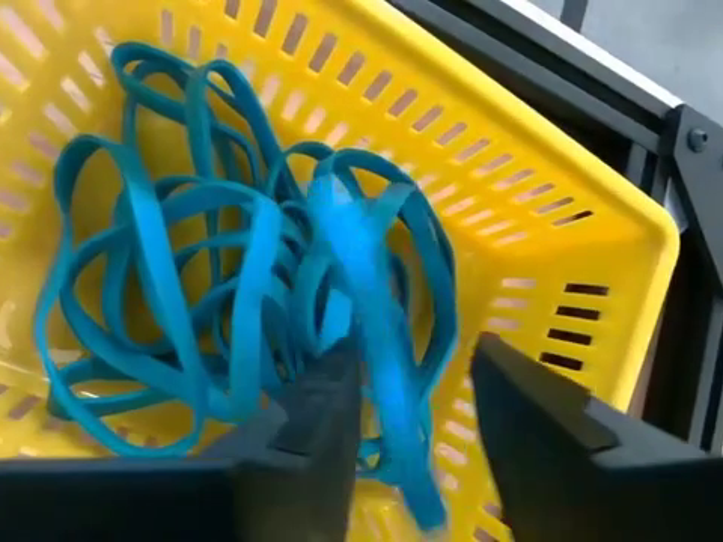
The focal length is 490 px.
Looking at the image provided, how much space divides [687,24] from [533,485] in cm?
183.0

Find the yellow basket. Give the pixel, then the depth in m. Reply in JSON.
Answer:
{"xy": [549, 226], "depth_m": 0.139}

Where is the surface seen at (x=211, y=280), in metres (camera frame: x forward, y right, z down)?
(0.125, -0.038, 0.002)

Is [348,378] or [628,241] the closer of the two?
[348,378]

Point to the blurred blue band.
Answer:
(390, 393)

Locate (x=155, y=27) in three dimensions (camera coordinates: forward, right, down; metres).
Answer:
(0.120, -0.050, -0.059)

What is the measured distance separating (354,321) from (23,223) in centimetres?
8.2

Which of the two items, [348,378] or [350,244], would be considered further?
[350,244]

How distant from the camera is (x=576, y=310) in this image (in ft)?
0.444

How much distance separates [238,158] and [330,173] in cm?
3.1

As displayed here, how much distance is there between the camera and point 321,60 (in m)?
0.112

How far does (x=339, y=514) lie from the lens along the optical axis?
7.0cm

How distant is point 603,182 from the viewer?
0.115 metres

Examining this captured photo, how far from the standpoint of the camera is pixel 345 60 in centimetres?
10.9

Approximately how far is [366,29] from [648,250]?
8.9 centimetres

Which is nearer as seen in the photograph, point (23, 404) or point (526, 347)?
point (23, 404)

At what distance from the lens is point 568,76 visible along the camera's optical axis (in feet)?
0.518

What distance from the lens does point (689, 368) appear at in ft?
0.581

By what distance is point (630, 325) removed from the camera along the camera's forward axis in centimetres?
12.1
